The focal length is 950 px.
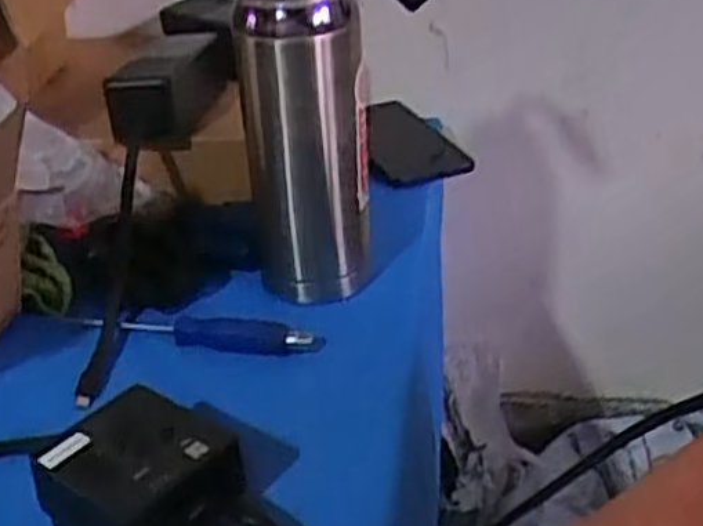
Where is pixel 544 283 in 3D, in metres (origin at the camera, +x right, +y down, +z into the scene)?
(0.189, 0.020, 0.950)

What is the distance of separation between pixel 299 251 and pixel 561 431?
1.755 feet

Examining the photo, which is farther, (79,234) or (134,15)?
(134,15)

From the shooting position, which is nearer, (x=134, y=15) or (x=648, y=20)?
(x=648, y=20)

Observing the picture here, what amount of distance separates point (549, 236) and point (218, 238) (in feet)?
1.215

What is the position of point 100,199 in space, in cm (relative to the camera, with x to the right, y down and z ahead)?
(-18.2, -4.6, 68.3)

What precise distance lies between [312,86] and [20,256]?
0.775ft

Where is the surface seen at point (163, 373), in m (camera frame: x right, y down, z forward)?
(-0.121, 0.071, 0.607)

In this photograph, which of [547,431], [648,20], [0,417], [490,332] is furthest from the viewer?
[547,431]

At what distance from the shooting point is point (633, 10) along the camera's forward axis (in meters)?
0.870

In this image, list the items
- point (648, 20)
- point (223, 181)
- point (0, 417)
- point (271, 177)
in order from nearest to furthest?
1. point (0, 417)
2. point (271, 177)
3. point (223, 181)
4. point (648, 20)

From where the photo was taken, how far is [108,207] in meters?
0.688

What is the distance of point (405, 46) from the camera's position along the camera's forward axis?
84.1 cm

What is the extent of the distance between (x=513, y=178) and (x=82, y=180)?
389 millimetres

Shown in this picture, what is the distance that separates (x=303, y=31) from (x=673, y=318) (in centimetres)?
59.1

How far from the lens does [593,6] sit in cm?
89.8

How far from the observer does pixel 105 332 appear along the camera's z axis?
622 mm

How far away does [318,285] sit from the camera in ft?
2.090

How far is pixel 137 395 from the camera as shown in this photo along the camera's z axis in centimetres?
48.3

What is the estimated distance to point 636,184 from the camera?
0.925 metres

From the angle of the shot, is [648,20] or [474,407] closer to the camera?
[648,20]

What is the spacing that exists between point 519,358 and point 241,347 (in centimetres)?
46.0

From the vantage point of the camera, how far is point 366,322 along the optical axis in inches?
27.16
